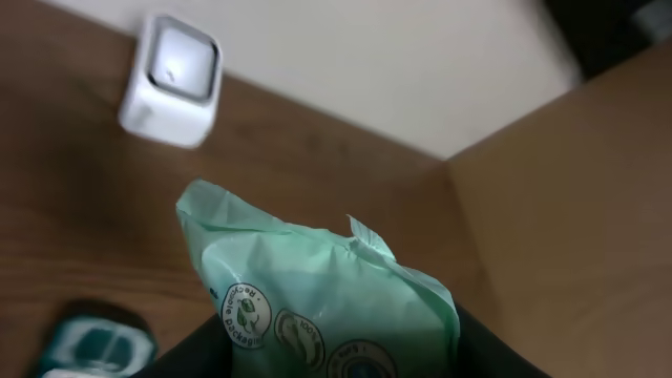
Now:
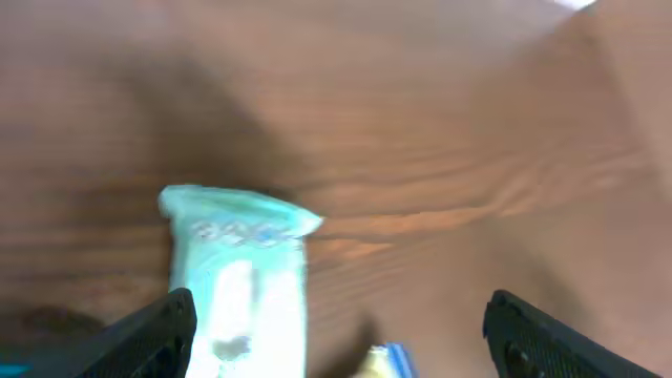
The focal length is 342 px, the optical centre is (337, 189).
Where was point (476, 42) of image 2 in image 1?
[349, 185]
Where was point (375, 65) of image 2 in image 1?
[286, 197]
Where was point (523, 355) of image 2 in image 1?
on the gripper
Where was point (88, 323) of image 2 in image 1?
[132, 314]
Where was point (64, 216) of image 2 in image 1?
[127, 263]
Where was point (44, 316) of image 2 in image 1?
[114, 307]
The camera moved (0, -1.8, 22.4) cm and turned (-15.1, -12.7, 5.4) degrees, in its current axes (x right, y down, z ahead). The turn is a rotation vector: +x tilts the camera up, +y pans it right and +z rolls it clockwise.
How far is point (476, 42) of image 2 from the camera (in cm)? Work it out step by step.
Match in image 1: (349, 185)
Lens distortion: small
With the camera's turn undone = (349, 185) rotated by (15.1, 12.7, -5.4) degrees = (424, 85)
Parallax in x = 424 − 476 = -52 px
Pixels from centre = 424 − 337 = 87 px
Depth = (focal length × move right − pixels from centre × move ahead) ÷ parallax = (342 × 0 − 87 × 22.4) ÷ (-52) = (0 − 1948.8) ÷ (-52) = -1948.8 ÷ (-52) = 37.5 cm
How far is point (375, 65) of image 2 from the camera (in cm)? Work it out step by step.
Match in image 1: (286, 197)
Lens distortion: small
With the camera's turn undone = (286, 197) rotated by (15.1, 12.7, -5.4) degrees = (359, 107)
Parallax in y = 107 − 65 = 42 px
Pixels from centre = 107 − 189 = -82 px
Depth = (focal length × move down − pixels from centre × move ahead) ÷ parallax = (342 × (-1.8) − (-82) × 22.4) ÷ 42 = (-615.6 − (-1836.8)) ÷ 42 = 1221.2 ÷ 42 = 29.1 cm
